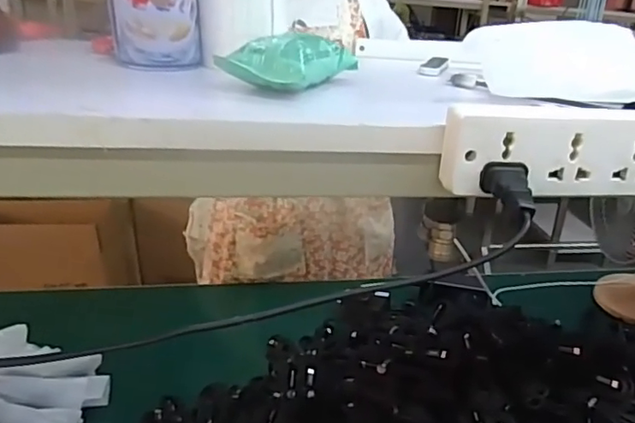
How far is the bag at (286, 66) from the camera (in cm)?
41.5
